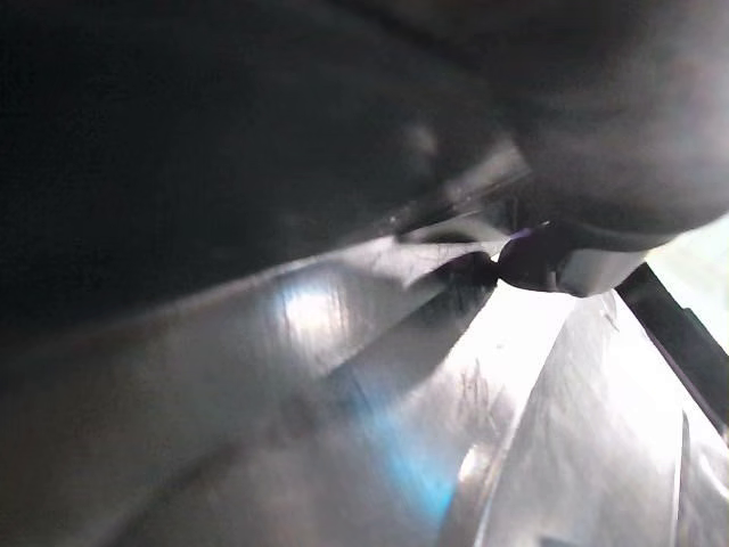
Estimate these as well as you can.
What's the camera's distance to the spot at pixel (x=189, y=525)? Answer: About 6.6 cm.
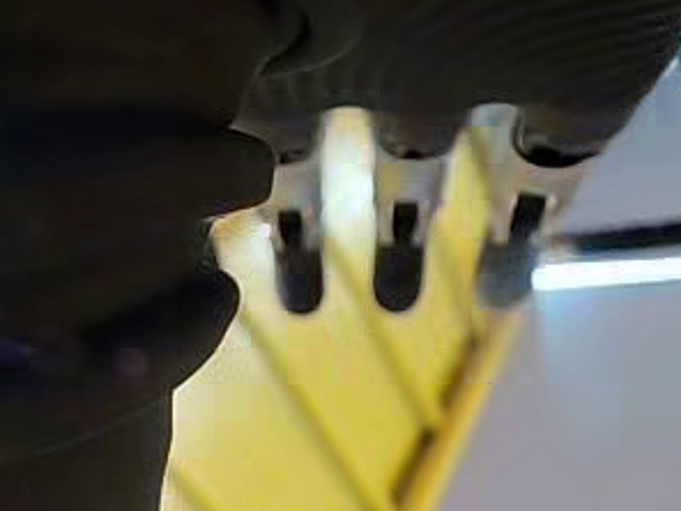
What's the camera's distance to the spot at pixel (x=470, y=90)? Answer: About 9.8 cm.
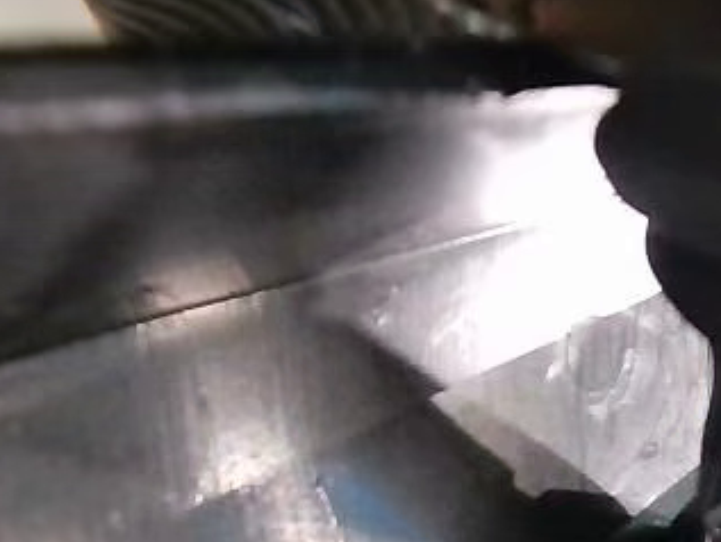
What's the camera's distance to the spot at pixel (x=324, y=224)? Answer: About 9.0 cm.
